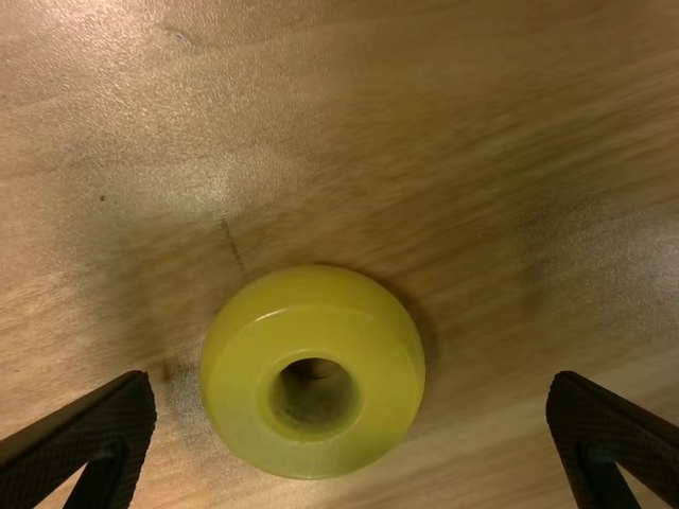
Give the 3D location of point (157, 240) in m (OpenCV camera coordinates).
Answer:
(-0.041, -0.003, 0.090)

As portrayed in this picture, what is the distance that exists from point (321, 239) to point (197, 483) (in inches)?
3.04

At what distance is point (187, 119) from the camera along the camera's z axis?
8.3 centimetres

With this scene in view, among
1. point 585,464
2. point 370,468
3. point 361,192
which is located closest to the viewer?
point 585,464

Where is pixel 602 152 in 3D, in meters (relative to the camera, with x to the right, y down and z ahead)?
(0.058, -0.023, 0.093)

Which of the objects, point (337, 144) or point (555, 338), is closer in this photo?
point (337, 144)

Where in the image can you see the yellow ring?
(313,371)

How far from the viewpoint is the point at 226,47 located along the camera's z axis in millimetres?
80

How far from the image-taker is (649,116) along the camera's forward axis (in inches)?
3.57

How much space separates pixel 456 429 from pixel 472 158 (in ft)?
0.24

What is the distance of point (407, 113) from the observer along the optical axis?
86mm

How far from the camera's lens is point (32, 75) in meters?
0.08

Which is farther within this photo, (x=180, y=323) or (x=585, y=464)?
(x=180, y=323)

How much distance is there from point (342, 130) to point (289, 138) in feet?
0.04

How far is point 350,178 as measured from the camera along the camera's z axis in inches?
3.53

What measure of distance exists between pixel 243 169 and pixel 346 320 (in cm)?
3.8

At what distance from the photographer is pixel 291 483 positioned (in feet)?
0.38

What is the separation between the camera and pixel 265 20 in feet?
0.26
